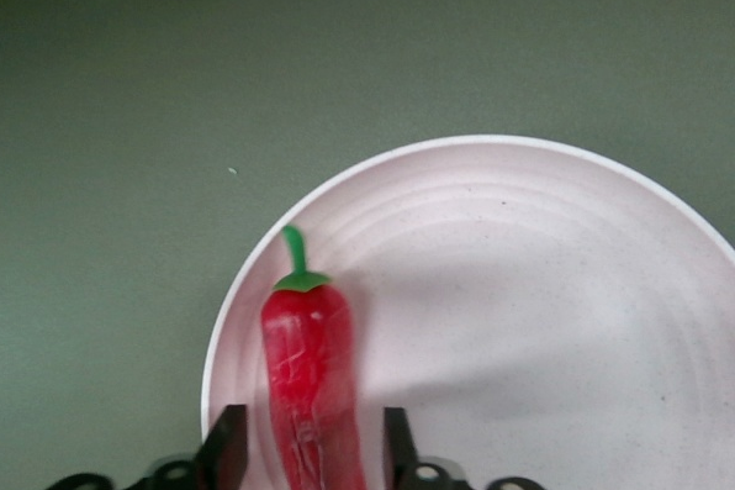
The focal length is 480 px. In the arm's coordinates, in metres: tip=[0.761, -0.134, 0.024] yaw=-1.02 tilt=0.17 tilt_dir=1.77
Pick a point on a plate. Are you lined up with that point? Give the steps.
Plate: at (538, 321)
Going straight down, the gripper lands at: (314, 431)
Gap right in the picture ≈ 0.079 m
Gap up in the picture ≈ 0.035 m
Picture right, in the arm's axes = (cos(yaw), sin(yaw)) = (cos(-1.02), sin(-1.02)) = (0.523, -0.852)
Picture up, in the arm's axes = (-sin(yaw), cos(yaw)) = (0.852, 0.523)
Move = gap right · picture right + gap up · picture up = 0.079 · (0.523, -0.852) + 0.035 · (0.852, 0.523) = (0.071, -0.049) m
Goal = tip + move = (0.761, -0.134) + (0.071, -0.049) = (0.832, -0.183) m
Length of the move = √(0.071² + (-0.049)²) = 0.086 m
Lined up (within 0.02 m)? 0.086 ≥ 0.02, so no
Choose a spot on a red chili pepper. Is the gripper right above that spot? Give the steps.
Red chili pepper: at (311, 374)
Going straight down, the gripper lands at: (314, 431)
Gap right in the picture ≈ 0.000 m
Gap up in the picture ≈ 0.021 m
Picture right, in the arm's axes = (cos(yaw), sin(yaw)) = (cos(-1.02), sin(-1.02)) = (0.523, -0.852)
Picture up, in the arm's axes = (-sin(yaw), cos(yaw)) = (0.852, 0.523)
Move = gap right · picture right + gap up · picture up = 0.000 · (0.523, -0.852) + 0.021 · (0.852, 0.523) = (0.018, 0.011) m
Goal = tip + move = (0.761, -0.134) + (0.018, 0.011) = (0.779, -0.123) m
Length of the move = √(0.018² + 0.011²) = 0.021 m
Lined up (within 0.02 m)? 0.021 ≥ 0.02, so no
